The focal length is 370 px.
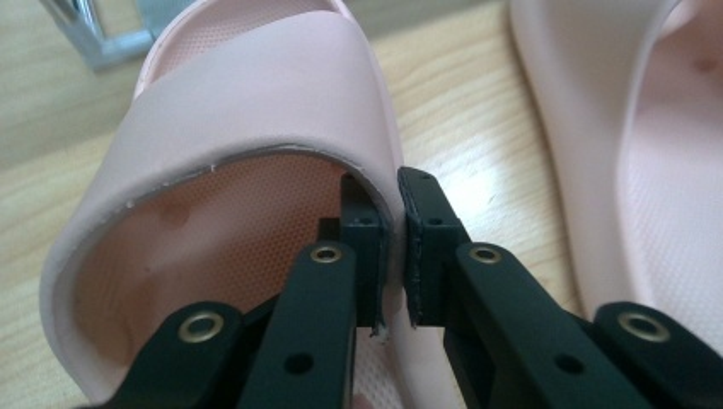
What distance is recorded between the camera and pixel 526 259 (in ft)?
0.521

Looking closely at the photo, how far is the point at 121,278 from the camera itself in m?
0.107

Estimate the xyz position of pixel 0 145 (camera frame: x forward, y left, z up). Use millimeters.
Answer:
(171, 168, 27)

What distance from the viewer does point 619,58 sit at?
0.140 metres

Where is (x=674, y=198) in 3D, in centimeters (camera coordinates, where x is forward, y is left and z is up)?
(14.0, -12.0, 0.2)

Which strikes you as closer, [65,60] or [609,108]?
[609,108]

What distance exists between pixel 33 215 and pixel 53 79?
78mm

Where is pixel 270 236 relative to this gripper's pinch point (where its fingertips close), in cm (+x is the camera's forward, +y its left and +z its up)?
(2.7, 3.8, -1.6)

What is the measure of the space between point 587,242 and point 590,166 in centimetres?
3.2

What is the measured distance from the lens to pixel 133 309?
11.4 cm

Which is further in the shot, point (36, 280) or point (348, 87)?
point (36, 280)

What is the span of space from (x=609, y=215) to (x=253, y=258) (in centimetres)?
13.4

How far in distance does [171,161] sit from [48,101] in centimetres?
16.0

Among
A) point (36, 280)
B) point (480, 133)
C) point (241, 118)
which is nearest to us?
point (241, 118)

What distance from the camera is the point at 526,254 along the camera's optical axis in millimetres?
160

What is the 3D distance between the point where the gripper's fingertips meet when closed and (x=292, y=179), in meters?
0.040

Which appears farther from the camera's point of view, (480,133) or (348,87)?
(480,133)

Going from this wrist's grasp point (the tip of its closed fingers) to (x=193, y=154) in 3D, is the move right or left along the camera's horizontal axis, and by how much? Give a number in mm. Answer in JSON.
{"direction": "left", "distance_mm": 41}

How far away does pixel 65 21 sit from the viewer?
17.0 centimetres

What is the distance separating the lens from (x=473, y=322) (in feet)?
0.217

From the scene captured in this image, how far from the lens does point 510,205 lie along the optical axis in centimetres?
17.0

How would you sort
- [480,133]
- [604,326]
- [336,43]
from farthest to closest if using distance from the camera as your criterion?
[480,133]
[336,43]
[604,326]

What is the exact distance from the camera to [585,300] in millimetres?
144

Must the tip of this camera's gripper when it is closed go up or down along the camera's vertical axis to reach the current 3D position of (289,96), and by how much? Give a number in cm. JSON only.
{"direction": "up", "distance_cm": 2.2}

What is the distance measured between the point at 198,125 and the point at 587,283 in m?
0.146

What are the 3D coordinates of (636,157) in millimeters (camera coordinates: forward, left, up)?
(148, -111, 19)

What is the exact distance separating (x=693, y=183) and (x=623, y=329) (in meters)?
0.126
